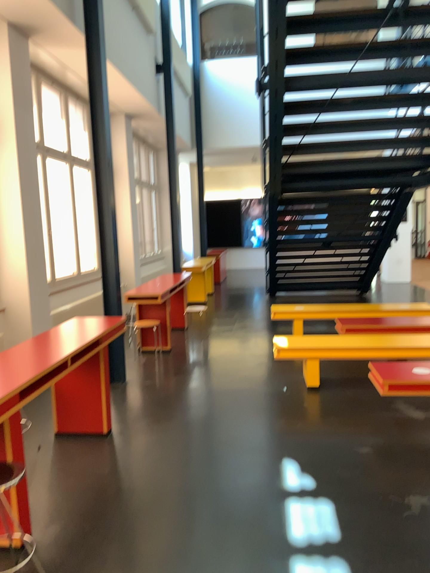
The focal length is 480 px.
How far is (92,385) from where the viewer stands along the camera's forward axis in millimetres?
3916

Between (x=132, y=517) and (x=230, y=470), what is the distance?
30.3 inches

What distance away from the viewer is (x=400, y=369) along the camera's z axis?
4.09 meters

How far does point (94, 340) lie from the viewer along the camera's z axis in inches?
138

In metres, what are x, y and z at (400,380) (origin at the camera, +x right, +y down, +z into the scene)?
(1.58, 0.85, 4.03)

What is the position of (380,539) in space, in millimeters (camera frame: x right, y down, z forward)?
(880, 1370, 2518)

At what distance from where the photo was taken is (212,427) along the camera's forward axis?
3961mm

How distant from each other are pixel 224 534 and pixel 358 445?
1416 millimetres

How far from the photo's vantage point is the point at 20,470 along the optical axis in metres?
2.62

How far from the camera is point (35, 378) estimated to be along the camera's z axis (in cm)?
268

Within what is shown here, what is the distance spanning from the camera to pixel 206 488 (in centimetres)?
305

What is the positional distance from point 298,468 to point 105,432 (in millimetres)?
1604

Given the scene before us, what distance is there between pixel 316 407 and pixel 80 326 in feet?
7.17

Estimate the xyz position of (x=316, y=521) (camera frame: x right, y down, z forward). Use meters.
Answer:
(0.57, 1.36, 2.68)

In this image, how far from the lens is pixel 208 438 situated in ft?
12.3

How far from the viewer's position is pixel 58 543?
8.42ft
